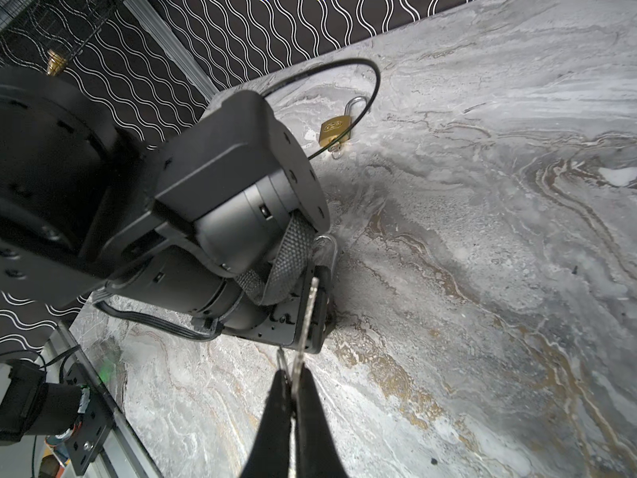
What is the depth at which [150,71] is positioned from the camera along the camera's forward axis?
2.264 ft

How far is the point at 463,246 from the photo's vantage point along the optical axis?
26.7 centimetres

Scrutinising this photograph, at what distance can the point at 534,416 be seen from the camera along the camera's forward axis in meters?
0.198

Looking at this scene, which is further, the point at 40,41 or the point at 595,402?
the point at 40,41

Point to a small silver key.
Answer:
[306, 323]

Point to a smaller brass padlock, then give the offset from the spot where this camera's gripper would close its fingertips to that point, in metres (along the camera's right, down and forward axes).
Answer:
(335, 128), offset (0.034, -0.206, 0.315)

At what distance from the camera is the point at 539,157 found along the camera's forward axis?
0.273 meters

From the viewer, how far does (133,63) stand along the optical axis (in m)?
0.656

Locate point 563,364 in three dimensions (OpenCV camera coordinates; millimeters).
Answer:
(166, 80, 204)

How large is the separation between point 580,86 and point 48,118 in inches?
16.61

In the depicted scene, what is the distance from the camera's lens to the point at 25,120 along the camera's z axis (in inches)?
3.53

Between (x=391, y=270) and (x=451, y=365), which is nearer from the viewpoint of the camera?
(x=451, y=365)

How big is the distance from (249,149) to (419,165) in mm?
283

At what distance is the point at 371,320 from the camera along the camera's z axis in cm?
27.4

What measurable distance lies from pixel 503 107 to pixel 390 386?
0.301 meters

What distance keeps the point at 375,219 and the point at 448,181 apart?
8.4cm

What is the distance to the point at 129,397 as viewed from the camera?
0.375 meters

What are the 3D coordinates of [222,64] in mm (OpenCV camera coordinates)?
(-279, -474, 737)

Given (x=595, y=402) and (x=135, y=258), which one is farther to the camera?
(x=595, y=402)
